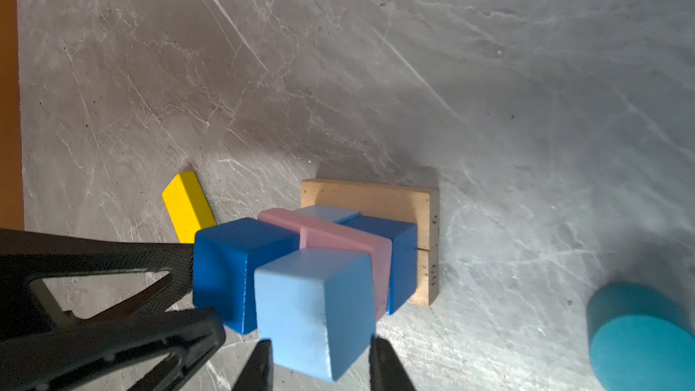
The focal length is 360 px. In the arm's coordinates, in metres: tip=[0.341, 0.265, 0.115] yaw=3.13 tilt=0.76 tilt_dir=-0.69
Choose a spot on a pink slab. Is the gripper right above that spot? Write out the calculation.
Pink slab: at (337, 239)
Spot straight below the gripper: (354, 329)
Gap right in the picture ≈ -0.020 m
Gap up in the picture ≈ 0.019 m
Picture right, in the arm's axes = (cos(yaw), sin(yaw)) = (cos(3.13), sin(3.13)) = (-1.000, 0.012)
Picture up, in the arm's axes = (-sin(yaw), cos(yaw)) = (-0.012, -1.000)
Move = gap right · picture right + gap up · picture up = -0.020 · (-1.000, 0.012) + 0.019 · (-0.012, -1.000) = (0.020, -0.019) m
Target = tip + move = (0.341, 0.265) + (0.020, -0.019) = (0.361, 0.246) m
Length of the move = √(0.020² + (-0.019)²) = 0.028 m
Lined up (within 0.02 m)? 0.028 ≥ 0.02, so no
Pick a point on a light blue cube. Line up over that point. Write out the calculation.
Light blue cube: at (315, 308)
Spot straight below the gripper: (354, 329)
Gap right in the picture ≈ -0.008 m
Gap up in the picture ≈ 0.007 m
Picture right, in the arm's axes = (cos(yaw), sin(yaw)) = (cos(3.13), sin(3.13)) = (-1.000, 0.012)
Picture up, in the arm's axes = (-sin(yaw), cos(yaw)) = (-0.012, -1.000)
Move = gap right · picture right + gap up · picture up = -0.008 · (-1.000, 0.012) + 0.007 · (-0.012, -1.000) = (0.008, -0.007) m
Target = tip + move = (0.341, 0.265) + (0.008, -0.007) = (0.349, 0.258) m
Length of the move = √(0.008² + (-0.007)²) = 0.011 m
Already lined up (within 0.02 m)? 0.011 < 0.02, so yes
